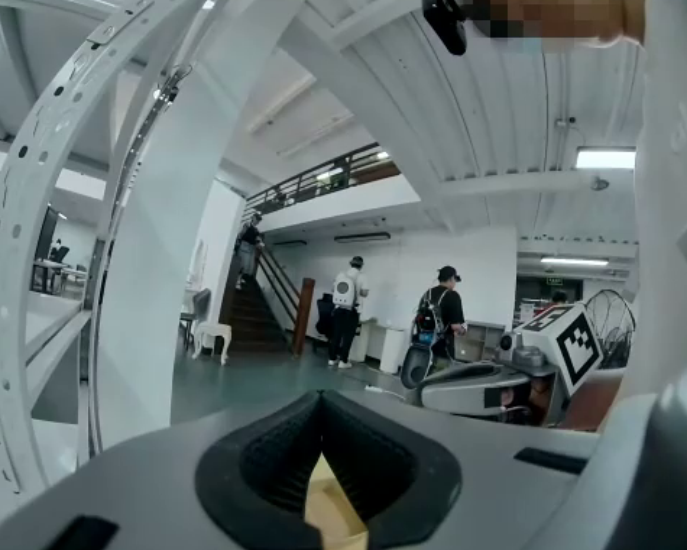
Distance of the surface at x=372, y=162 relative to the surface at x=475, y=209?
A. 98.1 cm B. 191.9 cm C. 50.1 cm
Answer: B. 191.9 cm
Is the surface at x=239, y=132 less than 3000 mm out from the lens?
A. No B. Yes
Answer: A. No
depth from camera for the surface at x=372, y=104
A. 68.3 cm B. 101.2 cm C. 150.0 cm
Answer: C. 150.0 cm
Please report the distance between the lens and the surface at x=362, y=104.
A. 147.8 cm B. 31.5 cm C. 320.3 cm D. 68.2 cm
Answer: A. 147.8 cm
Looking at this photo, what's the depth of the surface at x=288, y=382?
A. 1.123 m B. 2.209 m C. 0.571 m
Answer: B. 2.209 m
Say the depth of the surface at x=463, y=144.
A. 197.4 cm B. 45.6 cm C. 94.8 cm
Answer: A. 197.4 cm
